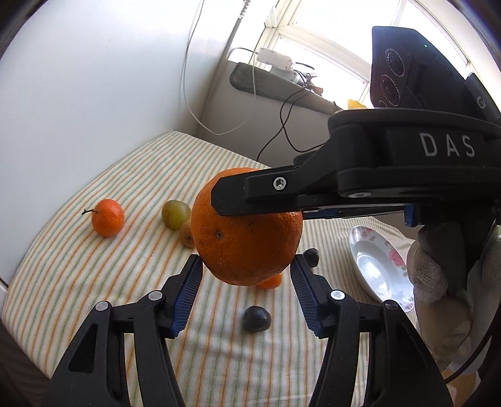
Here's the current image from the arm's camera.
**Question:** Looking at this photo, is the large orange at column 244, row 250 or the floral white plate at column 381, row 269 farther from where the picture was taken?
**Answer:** floral white plate

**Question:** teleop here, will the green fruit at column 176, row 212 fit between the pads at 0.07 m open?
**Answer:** Yep.

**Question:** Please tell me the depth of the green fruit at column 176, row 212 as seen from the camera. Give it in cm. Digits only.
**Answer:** 20.3

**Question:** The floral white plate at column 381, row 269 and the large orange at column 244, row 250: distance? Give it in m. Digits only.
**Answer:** 0.323

